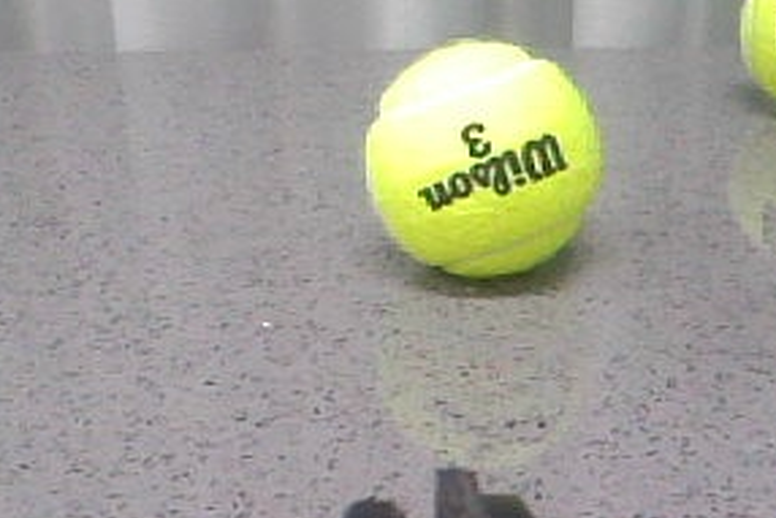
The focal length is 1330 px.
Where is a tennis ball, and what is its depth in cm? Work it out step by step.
Pixel: (484, 139)
Opposite edges: (440, 266), (525, 52)
Span in pixels = sqrt((525 - 440)**2 + (266 - 52)**2) = 230 px
True span ~ 6.5 cm
Distance from the camera = focal length * true span / span in pixels = 1330 * 6.5 / 230 = 37.6 cm
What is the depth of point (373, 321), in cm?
36.7
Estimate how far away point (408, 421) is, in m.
0.316
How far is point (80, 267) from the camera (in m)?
0.410
